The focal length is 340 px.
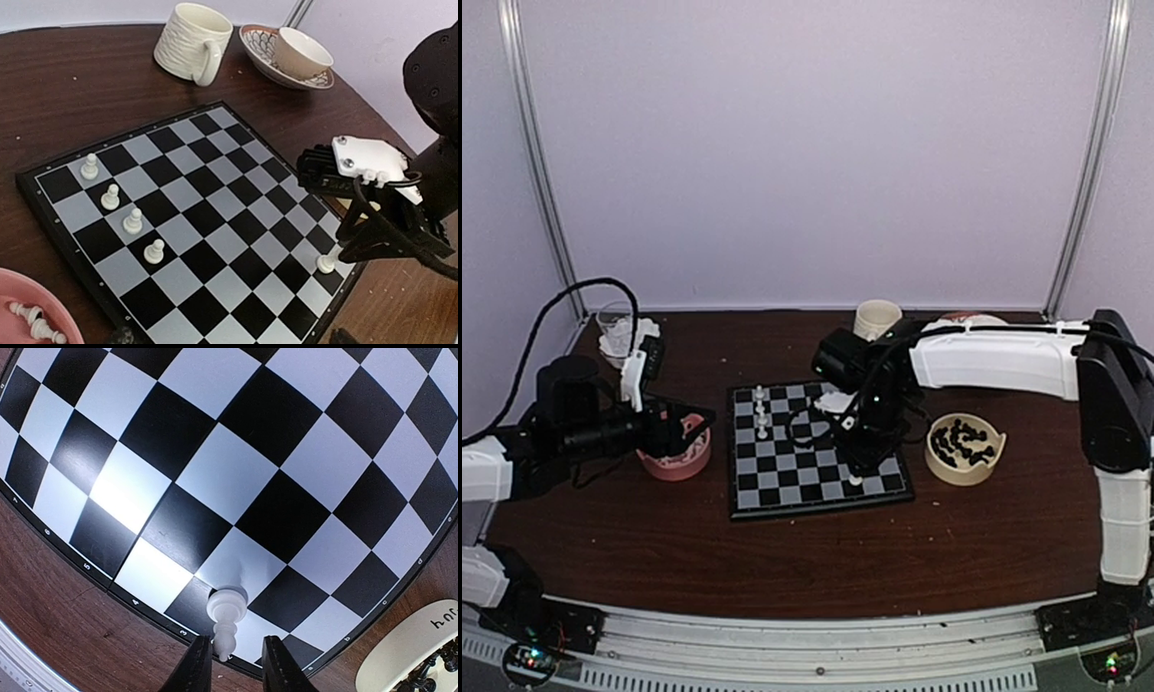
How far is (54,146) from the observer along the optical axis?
12.20 inches

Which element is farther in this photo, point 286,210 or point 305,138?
point 305,138

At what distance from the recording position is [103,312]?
8.69 inches

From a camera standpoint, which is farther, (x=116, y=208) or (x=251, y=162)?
(x=251, y=162)

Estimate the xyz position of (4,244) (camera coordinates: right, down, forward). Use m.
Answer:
(-0.181, 0.059, 0.226)

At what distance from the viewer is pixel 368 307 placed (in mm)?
340

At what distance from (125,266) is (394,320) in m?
0.310

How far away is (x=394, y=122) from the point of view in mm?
750

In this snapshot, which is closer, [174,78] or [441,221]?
[441,221]

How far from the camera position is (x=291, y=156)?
459mm

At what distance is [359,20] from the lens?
2.452 ft

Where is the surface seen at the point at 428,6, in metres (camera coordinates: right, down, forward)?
(0.453, -0.375, 0.611)

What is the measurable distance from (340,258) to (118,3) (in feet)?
1.709

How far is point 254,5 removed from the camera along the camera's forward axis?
0.737 meters

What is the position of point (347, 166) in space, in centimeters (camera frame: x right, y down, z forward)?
(8.2, -0.4, 22.4)

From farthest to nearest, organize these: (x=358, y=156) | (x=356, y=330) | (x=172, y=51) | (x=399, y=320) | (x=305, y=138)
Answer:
1. (x=305, y=138)
2. (x=172, y=51)
3. (x=399, y=320)
4. (x=356, y=330)
5. (x=358, y=156)

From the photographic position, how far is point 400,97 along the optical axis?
2.371 ft

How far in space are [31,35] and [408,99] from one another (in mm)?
774

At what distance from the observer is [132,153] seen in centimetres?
32.7

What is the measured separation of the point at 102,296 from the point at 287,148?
32.5cm

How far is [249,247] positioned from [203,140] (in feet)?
0.450

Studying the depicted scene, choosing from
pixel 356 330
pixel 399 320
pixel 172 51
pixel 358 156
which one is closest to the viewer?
pixel 358 156

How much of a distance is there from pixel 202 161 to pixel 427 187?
224 millimetres
